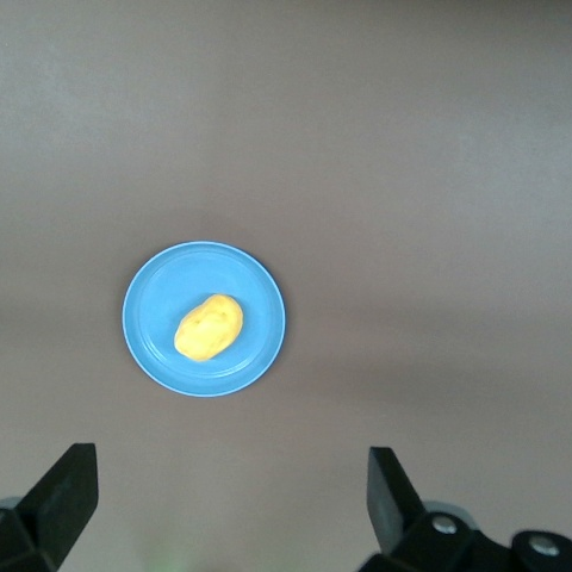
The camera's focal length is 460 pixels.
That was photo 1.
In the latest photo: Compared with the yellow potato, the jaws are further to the right in the image.
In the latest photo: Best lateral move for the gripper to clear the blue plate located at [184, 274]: right.
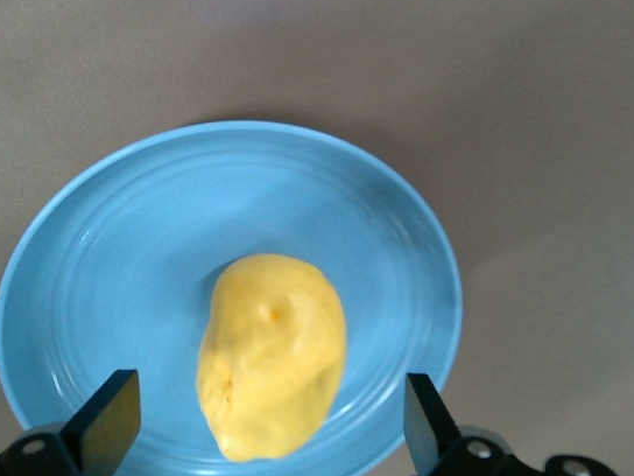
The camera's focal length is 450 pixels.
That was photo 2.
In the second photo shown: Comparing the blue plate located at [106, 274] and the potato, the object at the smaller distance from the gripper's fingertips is the potato.
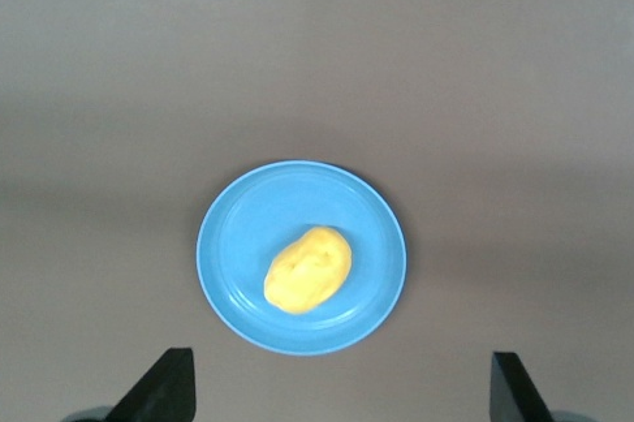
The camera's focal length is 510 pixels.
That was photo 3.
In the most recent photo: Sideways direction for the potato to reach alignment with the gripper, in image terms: right.
